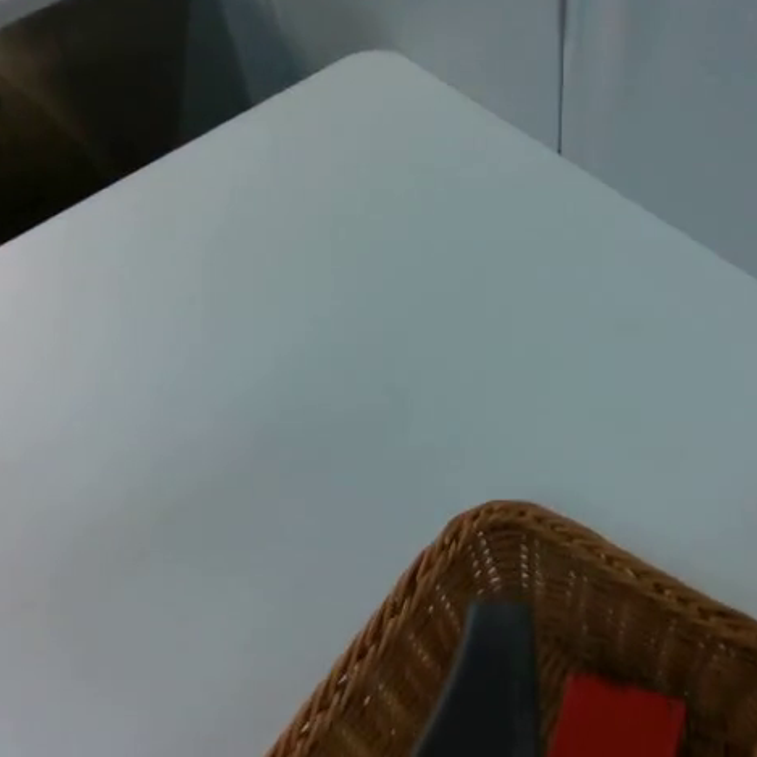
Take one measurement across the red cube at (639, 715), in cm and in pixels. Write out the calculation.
Actual size ≈ 5.1 cm
Opposite edges: (559, 715), (685, 715)
Size in pixels = 685 − 559 = 126 px
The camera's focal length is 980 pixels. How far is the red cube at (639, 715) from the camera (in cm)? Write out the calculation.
Depth = focal length × actual size ÷ size in pixels = 980 × 5.1 ÷ 126 = 39.7 cm
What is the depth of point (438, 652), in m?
0.464
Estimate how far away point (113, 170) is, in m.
1.805
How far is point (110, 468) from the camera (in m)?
0.587
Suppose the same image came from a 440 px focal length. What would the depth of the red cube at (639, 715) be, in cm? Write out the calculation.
Depth = focal length × actual size ÷ size in pixels = 440 × 5.1 ÷ 126 = 17.8 cm
